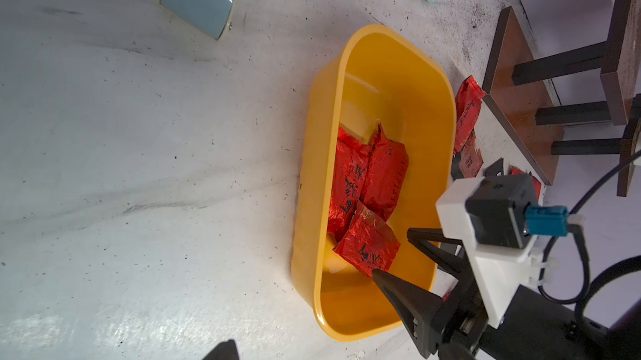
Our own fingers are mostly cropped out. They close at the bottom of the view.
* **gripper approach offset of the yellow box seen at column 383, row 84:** 24 centimetres
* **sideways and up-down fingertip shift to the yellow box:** Right 4 centimetres / up 8 centimetres
